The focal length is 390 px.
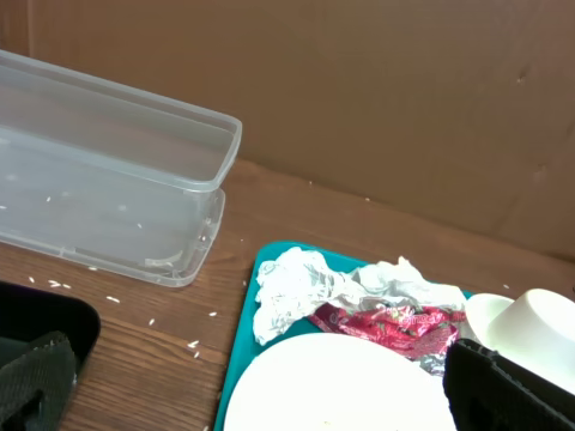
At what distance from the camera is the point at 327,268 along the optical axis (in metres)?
0.410

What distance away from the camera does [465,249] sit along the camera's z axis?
0.581 m

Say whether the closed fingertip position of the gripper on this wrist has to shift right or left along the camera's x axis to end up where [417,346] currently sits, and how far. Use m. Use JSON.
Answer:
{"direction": "right", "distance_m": 0.113}

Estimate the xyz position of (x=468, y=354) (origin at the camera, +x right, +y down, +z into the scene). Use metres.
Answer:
(0.040, 0.031, 0.089)

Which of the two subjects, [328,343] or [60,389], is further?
[328,343]

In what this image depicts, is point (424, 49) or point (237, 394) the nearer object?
point (237, 394)

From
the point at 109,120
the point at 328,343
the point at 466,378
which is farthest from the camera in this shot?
the point at 109,120

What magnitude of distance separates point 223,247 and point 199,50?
311 millimetres

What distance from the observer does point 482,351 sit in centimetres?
8.6

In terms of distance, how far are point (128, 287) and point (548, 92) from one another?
0.572 meters

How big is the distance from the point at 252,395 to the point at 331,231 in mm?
286

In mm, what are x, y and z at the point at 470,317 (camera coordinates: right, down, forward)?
(155, 87, 341)

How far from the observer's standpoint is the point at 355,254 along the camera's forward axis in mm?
477

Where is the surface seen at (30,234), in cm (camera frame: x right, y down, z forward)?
(-22.7, 1.6, 32.7)

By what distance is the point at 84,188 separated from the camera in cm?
29.4

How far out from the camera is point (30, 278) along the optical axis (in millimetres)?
295

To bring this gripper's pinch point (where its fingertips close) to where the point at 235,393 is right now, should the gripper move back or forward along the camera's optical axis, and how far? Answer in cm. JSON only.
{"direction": "forward", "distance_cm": 14.6}

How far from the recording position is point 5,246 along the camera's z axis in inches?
12.34

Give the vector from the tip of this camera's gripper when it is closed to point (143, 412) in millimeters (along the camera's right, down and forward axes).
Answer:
(-83, 90, 142)

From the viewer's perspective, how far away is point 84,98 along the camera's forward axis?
430 mm

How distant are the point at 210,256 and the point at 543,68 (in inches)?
19.27

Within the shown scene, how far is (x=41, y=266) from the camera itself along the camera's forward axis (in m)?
0.307

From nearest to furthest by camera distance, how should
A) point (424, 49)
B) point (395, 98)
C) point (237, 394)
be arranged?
point (237, 394) → point (424, 49) → point (395, 98)

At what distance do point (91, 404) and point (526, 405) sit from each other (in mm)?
242

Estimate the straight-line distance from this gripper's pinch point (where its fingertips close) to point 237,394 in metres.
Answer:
0.168

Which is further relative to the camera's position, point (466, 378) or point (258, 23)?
point (258, 23)

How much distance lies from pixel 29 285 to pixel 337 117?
0.445m
